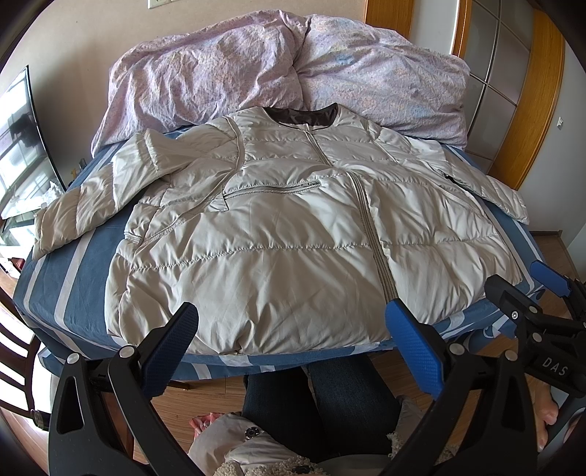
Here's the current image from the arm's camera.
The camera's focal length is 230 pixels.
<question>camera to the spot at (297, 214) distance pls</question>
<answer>23.9 centimetres from the camera.</answer>
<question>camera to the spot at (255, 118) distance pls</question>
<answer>45.5 centimetres from the camera.</answer>
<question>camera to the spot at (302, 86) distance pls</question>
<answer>50.3 centimetres from the camera.</answer>
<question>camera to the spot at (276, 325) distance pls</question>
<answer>15.9 centimetres from the camera.</answer>
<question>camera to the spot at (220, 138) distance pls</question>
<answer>41.1 centimetres from the camera.</answer>
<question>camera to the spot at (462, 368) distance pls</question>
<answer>4.9 centimetres from the camera.</answer>
